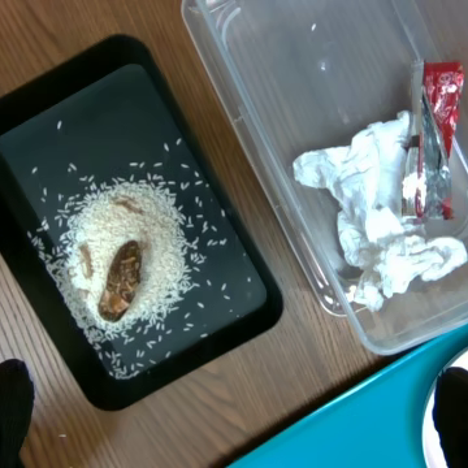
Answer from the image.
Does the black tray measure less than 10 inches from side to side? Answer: yep
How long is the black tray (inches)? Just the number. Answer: 11.1
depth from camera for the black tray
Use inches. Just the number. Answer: 14.5
